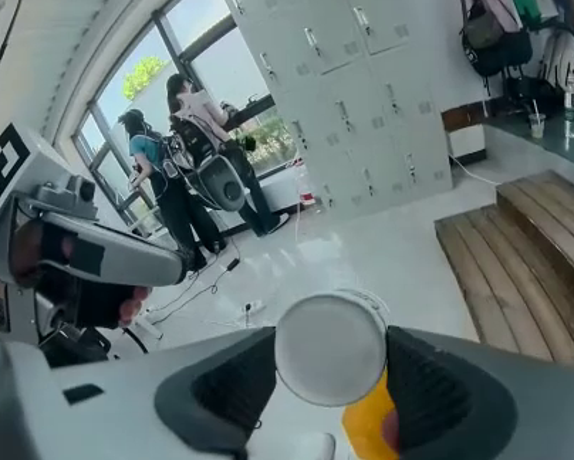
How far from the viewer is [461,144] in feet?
4.14

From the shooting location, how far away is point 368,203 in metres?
1.43

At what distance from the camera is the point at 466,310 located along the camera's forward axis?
601mm

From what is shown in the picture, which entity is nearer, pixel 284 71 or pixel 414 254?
pixel 414 254

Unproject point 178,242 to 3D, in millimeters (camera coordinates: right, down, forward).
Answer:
(-1058, 118, 2039)

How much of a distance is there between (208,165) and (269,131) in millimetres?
798

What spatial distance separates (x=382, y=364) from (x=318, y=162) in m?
1.39

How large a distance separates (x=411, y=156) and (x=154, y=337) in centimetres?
233.6

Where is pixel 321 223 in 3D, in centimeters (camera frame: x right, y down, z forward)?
(28.2, -5.2, 172.7)

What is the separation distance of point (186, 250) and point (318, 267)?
141.2 cm

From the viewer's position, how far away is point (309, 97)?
114.5 cm

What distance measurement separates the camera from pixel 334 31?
2.931 ft

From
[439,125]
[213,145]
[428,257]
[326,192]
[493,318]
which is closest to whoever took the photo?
[493,318]

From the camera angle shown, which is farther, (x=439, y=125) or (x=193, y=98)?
(x=193, y=98)

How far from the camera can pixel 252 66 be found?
5.737 ft

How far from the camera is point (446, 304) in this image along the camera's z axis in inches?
26.41

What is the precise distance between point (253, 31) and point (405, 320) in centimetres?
169.6

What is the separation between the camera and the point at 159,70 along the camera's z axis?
6.418 feet

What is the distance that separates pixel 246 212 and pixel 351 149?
1162 millimetres

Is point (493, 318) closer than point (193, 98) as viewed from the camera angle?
Yes

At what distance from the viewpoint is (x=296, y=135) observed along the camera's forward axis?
1.30 m

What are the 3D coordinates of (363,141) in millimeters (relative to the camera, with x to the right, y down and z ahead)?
(457, -556, 1203)

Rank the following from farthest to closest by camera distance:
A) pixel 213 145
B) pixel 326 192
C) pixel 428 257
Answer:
pixel 213 145
pixel 326 192
pixel 428 257
